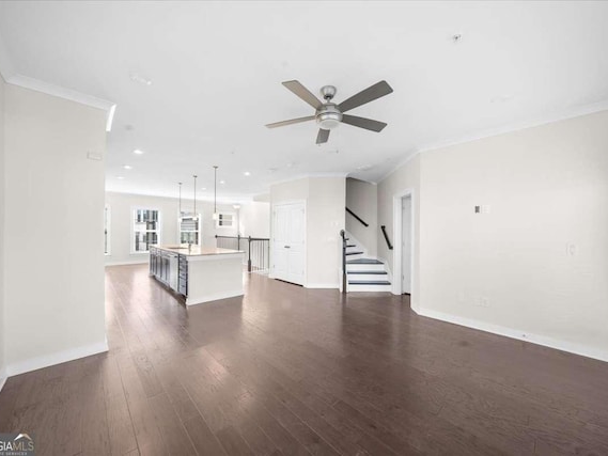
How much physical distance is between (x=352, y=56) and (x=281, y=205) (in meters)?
5.10

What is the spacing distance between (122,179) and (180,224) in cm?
353

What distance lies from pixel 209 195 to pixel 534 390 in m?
10.3

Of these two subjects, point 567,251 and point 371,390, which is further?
point 567,251

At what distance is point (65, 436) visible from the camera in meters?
1.68

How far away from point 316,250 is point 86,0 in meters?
5.23

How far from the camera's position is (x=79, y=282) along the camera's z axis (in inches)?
105

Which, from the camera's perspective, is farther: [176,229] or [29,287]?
[176,229]

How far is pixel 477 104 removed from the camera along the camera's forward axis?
2731 millimetres

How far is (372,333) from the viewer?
3349 millimetres

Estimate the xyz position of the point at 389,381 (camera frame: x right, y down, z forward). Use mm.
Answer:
(790, 1410, 2283)

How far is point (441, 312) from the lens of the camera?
3.87 m

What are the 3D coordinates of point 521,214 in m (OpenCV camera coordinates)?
(2.82, -0.18, 3.18)

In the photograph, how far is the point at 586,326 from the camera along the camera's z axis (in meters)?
2.76

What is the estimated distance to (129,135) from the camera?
377 centimetres

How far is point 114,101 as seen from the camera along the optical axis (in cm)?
277

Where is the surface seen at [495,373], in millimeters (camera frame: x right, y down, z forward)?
(1876, 1420, 2412)

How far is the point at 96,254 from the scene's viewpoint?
2.77 m

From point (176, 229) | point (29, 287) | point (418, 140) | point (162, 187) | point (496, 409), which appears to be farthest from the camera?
point (176, 229)

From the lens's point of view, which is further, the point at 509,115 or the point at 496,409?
the point at 509,115

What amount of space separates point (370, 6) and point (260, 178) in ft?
17.9

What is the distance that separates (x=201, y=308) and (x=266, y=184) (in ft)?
13.8

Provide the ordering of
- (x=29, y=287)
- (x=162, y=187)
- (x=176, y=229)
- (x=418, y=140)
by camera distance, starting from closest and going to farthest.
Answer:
(x=29, y=287), (x=418, y=140), (x=162, y=187), (x=176, y=229)
